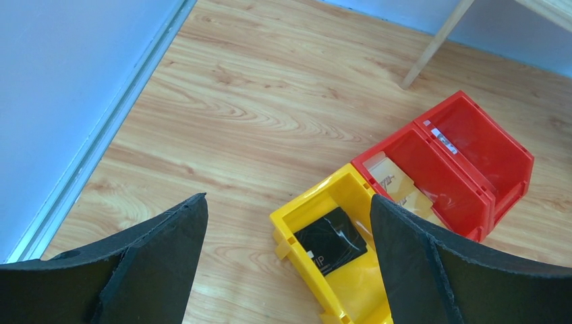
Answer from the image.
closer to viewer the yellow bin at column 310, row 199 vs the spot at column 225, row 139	the yellow bin at column 310, row 199
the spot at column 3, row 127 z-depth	29.0cm
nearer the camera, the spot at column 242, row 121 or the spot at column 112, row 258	the spot at column 112, row 258
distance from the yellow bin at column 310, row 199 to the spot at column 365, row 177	7.3cm
